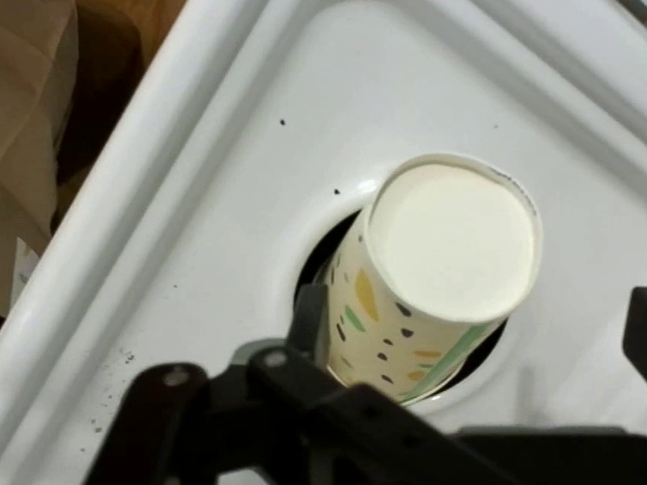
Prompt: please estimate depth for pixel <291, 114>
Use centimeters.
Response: I'd estimate 21.6 cm.

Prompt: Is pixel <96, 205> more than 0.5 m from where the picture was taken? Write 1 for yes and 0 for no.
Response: 0

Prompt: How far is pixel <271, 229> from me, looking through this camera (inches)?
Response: 9.0 in, roughly.

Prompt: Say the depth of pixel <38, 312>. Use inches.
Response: I'd estimate 8.3 in.

